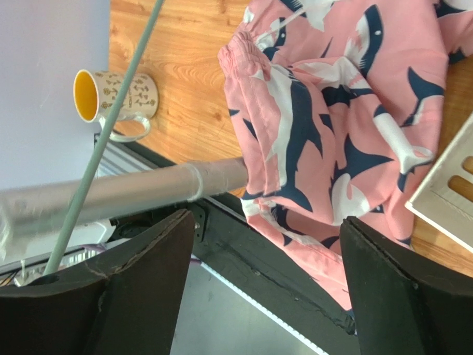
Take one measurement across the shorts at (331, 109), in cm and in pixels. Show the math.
True size ≈ 19.1 cm
Edges: (218, 59), (435, 155)
Apparent size = √((435 - 218)² + (155 - 59)²) = 237 px
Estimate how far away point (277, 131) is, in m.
0.248
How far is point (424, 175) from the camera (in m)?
0.292
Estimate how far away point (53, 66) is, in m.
0.680
